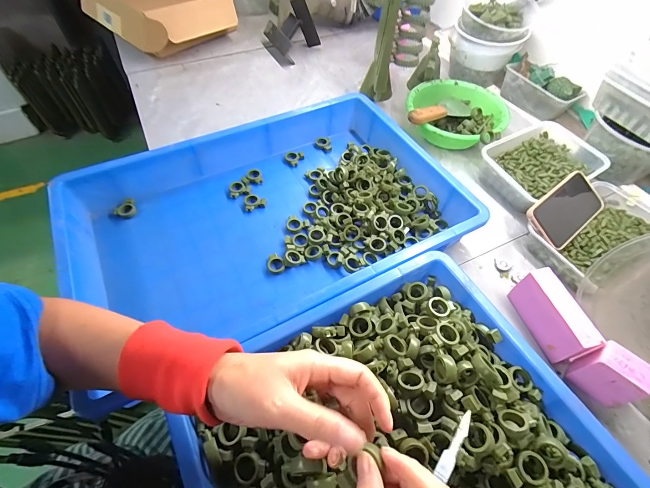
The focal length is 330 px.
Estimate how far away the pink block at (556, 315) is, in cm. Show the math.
Opposite edges: (525, 276), (581, 356)
Actual size: about 13.1 cm
Size in pixels = sqrt((581 - 525)^2 + (356 - 276)^2) = 98 px
Distance = focal length * actual size / size in pixels = 330 * 13.1 / 98 = 44.1 cm
